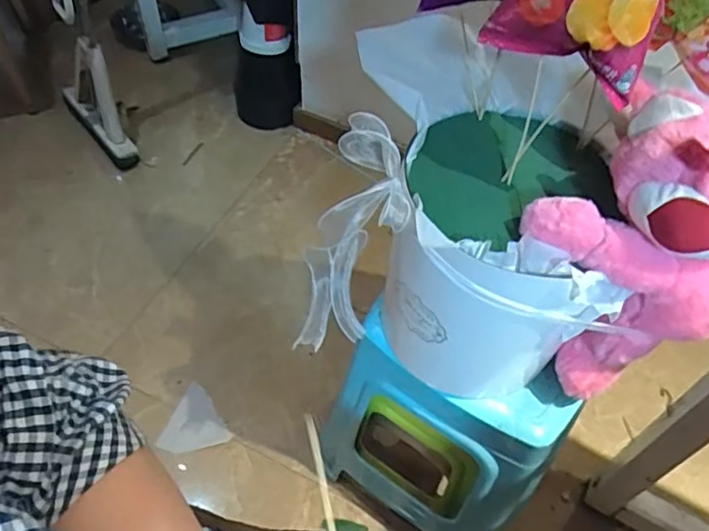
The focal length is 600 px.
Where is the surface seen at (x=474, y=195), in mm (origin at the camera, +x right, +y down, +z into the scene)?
(116, -68, 578)

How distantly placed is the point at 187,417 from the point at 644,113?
2.995 feet

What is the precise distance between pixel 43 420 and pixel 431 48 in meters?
0.526

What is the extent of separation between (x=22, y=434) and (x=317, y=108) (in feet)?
4.516

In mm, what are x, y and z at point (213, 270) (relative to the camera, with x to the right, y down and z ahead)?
(-312, 11, 1313)

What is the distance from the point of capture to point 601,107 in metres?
0.576

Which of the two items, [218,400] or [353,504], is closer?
[353,504]

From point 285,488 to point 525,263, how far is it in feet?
2.319

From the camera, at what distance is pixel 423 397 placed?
0.719 meters

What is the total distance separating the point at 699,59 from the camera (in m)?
0.497

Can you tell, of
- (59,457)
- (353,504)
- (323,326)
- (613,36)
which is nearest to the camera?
(59,457)

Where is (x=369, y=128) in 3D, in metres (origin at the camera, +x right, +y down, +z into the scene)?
(0.015, -0.139, 0.606)

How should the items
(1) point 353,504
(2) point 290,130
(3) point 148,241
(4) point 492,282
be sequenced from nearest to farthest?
(4) point 492,282 < (1) point 353,504 < (3) point 148,241 < (2) point 290,130

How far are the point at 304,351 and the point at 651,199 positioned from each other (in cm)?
80.6

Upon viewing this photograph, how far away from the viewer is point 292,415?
110.5cm

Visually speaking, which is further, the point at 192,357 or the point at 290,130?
the point at 290,130

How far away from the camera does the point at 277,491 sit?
1.026 m

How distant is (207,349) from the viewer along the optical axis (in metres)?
1.191

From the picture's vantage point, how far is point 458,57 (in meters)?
0.633

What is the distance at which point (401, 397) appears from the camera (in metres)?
0.745

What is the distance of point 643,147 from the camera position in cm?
46.8

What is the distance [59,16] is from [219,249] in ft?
2.103

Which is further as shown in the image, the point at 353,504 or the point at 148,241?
the point at 148,241
